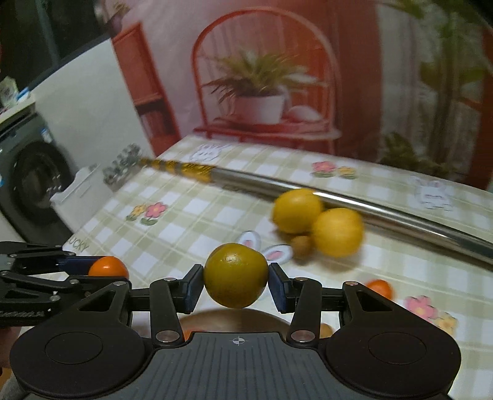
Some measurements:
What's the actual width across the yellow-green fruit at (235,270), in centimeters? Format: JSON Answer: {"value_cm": 3.8}
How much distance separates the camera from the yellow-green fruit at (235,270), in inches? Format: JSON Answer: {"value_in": 5.0}
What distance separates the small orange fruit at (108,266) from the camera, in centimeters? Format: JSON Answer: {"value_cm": 16.8}
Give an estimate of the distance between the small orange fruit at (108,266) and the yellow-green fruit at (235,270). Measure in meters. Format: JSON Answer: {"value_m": 0.114}
